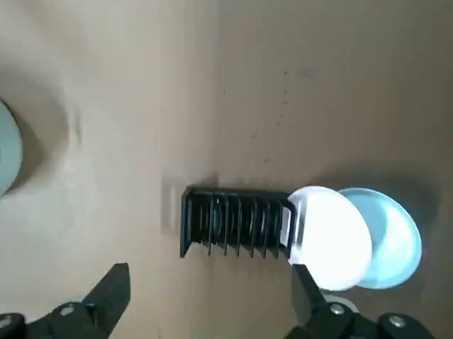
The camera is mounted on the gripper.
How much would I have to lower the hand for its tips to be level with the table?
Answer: The tips are 39.9 centimetres up.
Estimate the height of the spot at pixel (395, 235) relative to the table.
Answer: It's 7.5 centimetres up.
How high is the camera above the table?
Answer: It's 54.2 centimetres up.
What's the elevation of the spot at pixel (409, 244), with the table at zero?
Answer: It's 9.3 centimetres up.
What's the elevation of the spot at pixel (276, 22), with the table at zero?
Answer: Its height is 0.0 centimetres.
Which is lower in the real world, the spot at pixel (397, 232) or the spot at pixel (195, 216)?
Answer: It's the spot at pixel (195, 216).
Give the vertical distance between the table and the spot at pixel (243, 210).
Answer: It's 3.7 centimetres up.
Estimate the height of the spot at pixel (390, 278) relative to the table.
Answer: It's 9.2 centimetres up.
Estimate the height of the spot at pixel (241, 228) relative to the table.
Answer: It's 3.8 centimetres up.
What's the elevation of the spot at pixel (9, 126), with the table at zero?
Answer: It's 1.8 centimetres up.
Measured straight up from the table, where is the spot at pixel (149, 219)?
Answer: Its height is 0.0 centimetres.
